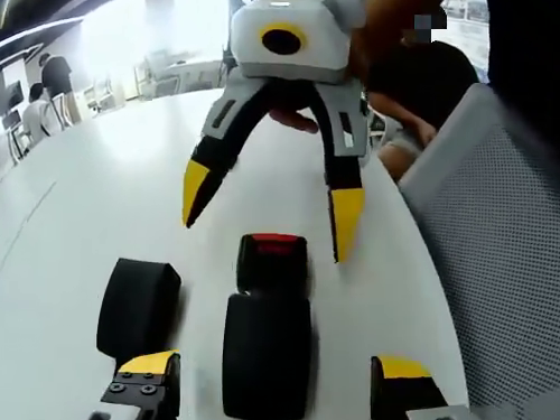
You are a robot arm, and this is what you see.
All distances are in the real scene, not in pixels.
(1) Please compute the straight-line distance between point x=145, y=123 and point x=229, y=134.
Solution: about 401 mm
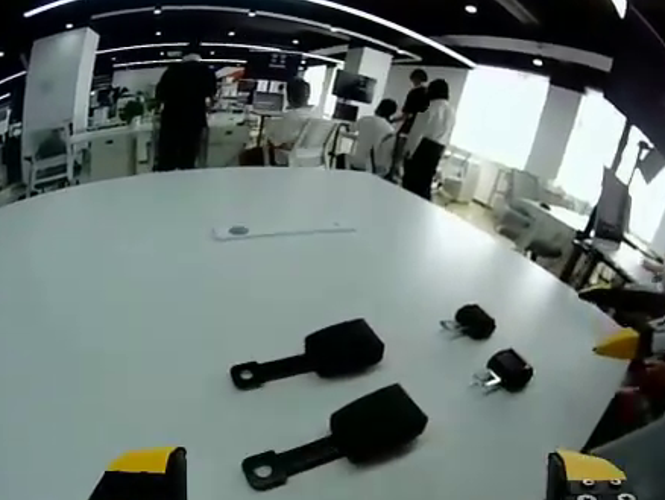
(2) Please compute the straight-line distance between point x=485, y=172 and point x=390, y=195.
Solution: about 4093 mm
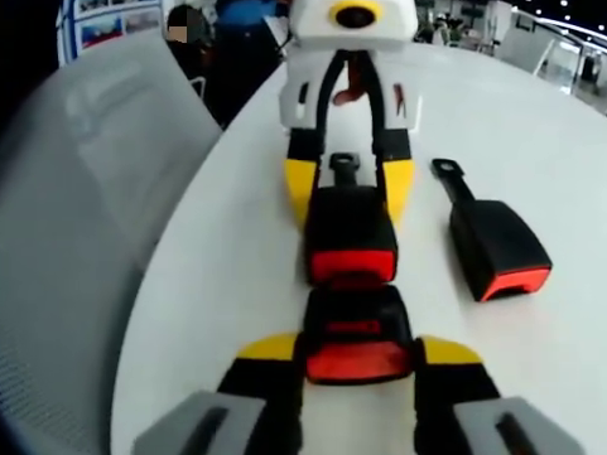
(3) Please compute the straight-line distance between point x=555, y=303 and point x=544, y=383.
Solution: about 61 mm
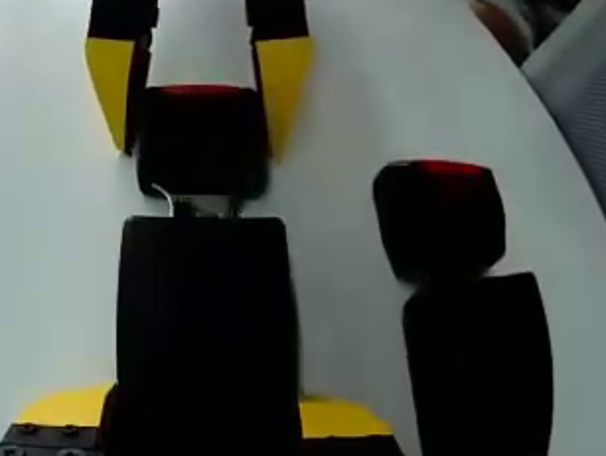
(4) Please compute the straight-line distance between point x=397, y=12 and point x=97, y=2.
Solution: about 225 mm
